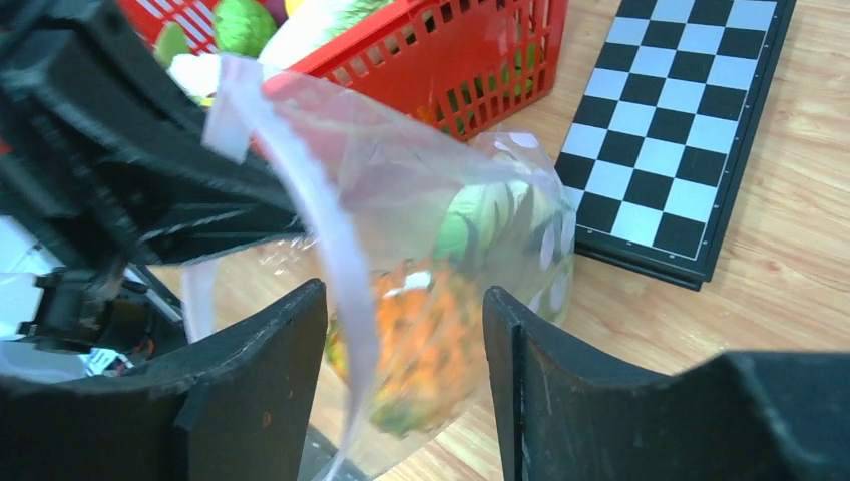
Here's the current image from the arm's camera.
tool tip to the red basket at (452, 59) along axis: 28.3 centimeters
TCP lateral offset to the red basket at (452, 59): 3.3 centimeters to the right
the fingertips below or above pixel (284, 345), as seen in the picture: above
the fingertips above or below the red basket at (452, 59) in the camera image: below
